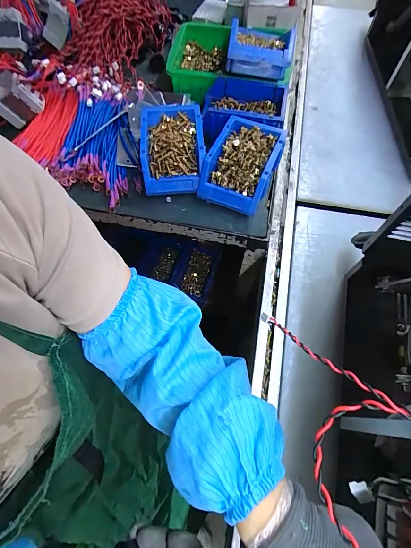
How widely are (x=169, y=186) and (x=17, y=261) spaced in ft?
1.15

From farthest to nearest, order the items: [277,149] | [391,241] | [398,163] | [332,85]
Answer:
1. [332,85]
2. [398,163]
3. [277,149]
4. [391,241]

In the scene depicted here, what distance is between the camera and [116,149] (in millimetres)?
557

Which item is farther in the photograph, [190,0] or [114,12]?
[190,0]

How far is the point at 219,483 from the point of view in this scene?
21.5 centimetres

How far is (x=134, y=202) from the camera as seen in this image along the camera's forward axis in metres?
0.52

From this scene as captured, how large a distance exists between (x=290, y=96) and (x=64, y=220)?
2.107 feet

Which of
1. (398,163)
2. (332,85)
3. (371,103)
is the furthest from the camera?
(332,85)

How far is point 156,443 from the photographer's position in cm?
50.8

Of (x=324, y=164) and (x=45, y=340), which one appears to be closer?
(x=45, y=340)

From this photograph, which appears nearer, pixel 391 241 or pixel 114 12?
pixel 391 241

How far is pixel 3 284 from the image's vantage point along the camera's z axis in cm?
18.7

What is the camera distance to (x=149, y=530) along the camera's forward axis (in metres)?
0.27

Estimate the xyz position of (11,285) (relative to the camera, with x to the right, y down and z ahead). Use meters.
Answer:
(-0.128, 0.008, 0.192)

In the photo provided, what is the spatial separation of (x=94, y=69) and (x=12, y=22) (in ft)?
0.76

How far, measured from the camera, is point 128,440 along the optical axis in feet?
1.54

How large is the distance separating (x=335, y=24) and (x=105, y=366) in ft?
3.19

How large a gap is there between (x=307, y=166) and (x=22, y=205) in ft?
1.78

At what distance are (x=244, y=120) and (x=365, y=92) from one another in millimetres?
367

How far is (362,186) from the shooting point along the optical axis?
1.823 feet

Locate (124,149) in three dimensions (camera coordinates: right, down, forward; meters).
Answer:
(-0.154, -0.237, 0.556)

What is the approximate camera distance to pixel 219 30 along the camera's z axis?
23.75 inches

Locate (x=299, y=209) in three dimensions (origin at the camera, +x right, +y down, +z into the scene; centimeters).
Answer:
(17.4, -12.0, 54.1)
